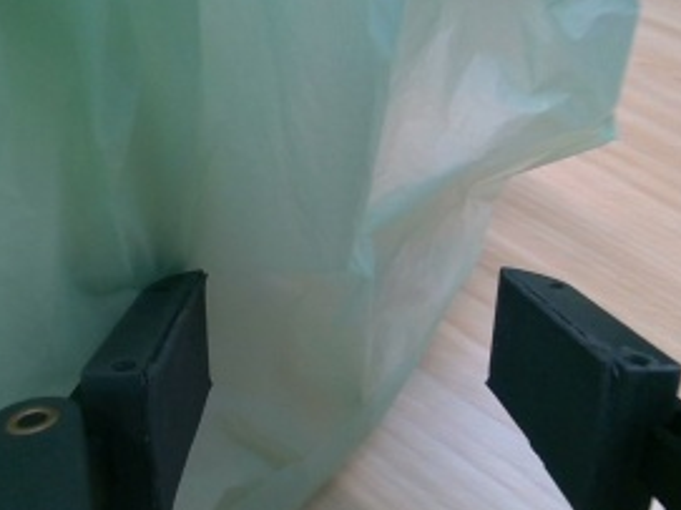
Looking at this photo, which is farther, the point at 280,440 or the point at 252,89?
the point at 280,440

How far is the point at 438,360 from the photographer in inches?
6.58

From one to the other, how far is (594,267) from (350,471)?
4.40 inches

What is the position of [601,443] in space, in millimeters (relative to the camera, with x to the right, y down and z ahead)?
(34, 25, 73)

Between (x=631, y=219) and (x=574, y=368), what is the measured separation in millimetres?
152

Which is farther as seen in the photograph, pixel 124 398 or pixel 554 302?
pixel 554 302

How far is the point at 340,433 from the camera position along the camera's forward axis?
143 mm

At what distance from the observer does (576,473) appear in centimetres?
7.8

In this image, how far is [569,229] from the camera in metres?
0.203

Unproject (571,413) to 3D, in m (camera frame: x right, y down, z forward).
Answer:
(0.032, 0.022, 0.079)

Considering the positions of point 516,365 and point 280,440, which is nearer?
point 516,365

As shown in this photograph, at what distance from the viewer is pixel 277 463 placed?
13.2 cm

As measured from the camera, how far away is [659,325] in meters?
0.182

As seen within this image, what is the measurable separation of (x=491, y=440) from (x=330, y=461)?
0.156 ft

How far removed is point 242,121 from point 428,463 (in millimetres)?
109

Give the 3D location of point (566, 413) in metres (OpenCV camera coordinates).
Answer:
(0.032, 0.023, 0.080)

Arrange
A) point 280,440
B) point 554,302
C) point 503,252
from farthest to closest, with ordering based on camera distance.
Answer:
point 503,252 → point 280,440 → point 554,302

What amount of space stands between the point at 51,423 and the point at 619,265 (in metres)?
0.188

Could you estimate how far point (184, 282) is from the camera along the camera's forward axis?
0.294 feet

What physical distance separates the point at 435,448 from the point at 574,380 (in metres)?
0.082

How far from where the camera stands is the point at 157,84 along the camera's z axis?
0.076 metres

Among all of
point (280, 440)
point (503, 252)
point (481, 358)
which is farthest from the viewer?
point (503, 252)

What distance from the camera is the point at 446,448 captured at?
15.2 cm
